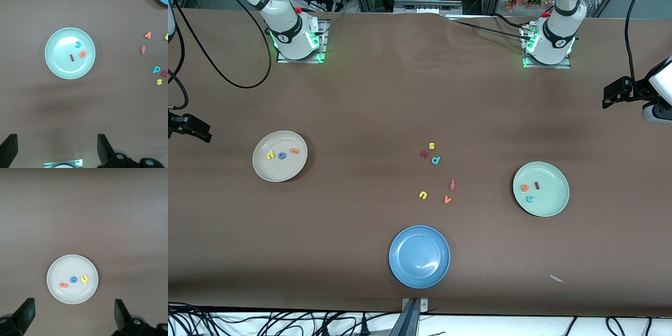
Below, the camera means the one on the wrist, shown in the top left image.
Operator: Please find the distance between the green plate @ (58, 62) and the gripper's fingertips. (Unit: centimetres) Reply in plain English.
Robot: The gap from the gripper tips to the green plate @ (58, 62) is around 42.0 cm.
